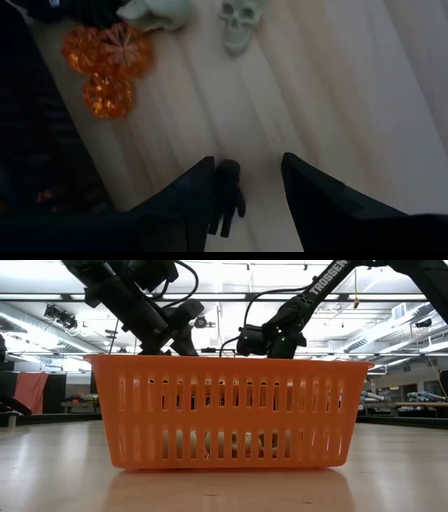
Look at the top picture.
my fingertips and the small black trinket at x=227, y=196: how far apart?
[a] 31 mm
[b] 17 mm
[b]
